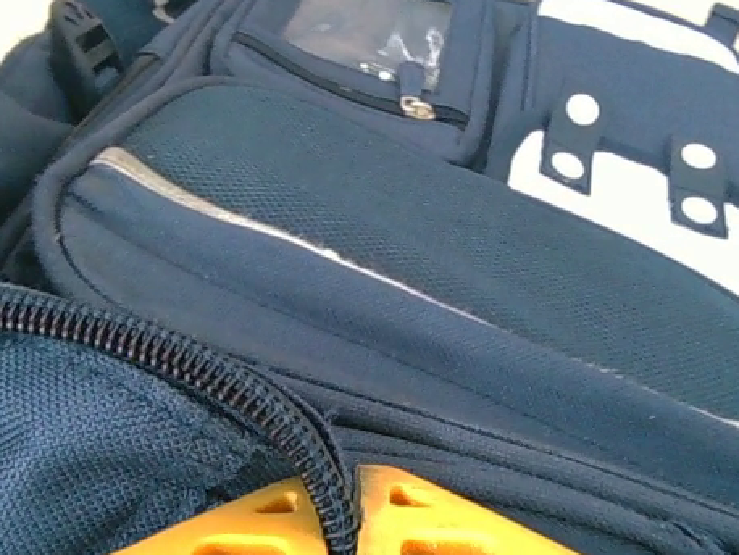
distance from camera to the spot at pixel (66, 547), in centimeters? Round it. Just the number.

9

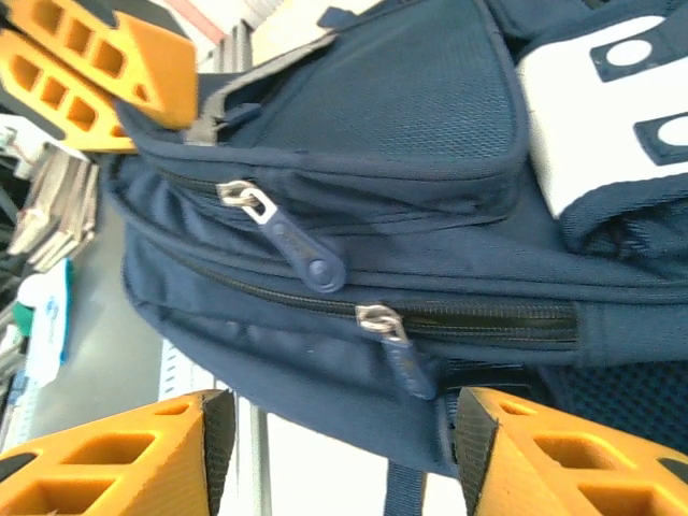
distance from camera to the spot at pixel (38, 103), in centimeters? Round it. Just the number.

14

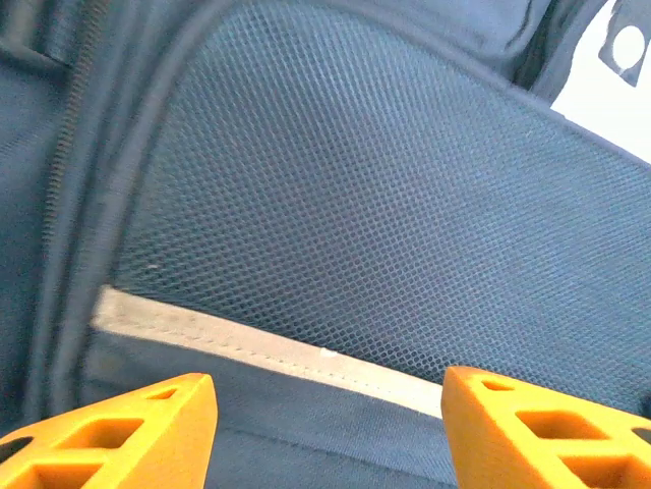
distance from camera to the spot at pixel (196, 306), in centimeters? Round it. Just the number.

10

